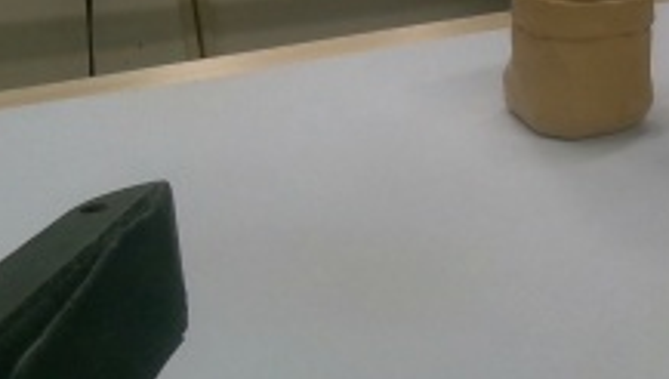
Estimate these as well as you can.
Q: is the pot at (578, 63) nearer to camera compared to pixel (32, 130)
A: Yes.
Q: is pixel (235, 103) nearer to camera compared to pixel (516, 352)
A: No.
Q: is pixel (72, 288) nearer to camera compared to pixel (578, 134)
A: Yes.
